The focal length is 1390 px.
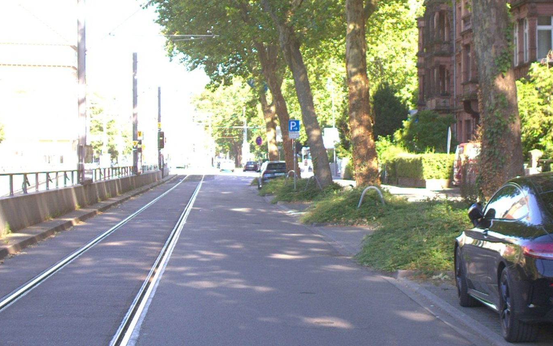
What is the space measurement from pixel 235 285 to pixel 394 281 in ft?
7.11

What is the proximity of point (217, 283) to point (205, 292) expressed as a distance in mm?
1226

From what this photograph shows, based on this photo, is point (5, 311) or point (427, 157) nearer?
point (5, 311)

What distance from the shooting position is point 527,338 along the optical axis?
11.6 meters

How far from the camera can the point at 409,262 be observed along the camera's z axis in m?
18.3

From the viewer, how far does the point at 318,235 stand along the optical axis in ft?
93.9

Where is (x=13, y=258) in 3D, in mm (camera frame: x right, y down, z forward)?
(-4045, 1309, 21294)

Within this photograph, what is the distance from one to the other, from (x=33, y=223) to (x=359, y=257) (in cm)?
796

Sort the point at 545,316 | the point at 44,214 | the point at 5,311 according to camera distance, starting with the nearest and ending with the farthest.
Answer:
the point at 545,316
the point at 5,311
the point at 44,214

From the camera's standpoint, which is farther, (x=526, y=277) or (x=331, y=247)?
(x=331, y=247)

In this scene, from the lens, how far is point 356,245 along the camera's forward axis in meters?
25.7

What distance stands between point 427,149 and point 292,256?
182ft

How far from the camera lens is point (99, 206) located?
40797 mm

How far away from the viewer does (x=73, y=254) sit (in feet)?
73.5

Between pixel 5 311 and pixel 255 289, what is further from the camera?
pixel 255 289

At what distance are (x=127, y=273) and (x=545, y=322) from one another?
869cm

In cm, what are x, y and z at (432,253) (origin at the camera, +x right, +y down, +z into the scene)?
(200, 102, 1799)

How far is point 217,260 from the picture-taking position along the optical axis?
70.1 ft

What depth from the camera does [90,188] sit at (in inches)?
1548

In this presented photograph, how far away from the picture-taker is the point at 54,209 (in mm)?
31272

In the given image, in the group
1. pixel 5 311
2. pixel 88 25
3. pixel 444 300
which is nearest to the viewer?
pixel 5 311

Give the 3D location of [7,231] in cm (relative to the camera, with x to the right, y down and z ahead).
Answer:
(-471, 101, 2429)

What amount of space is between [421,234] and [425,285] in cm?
206
